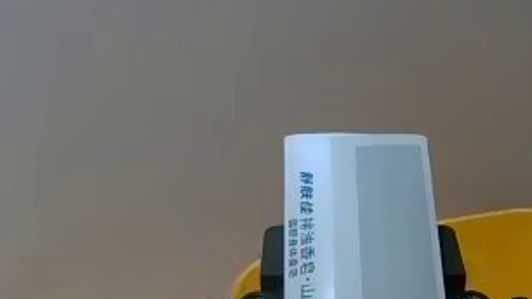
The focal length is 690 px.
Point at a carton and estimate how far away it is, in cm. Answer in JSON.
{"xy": [360, 254], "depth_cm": 14.8}
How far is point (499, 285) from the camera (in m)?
0.422
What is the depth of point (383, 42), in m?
0.370
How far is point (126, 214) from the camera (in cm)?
42.8
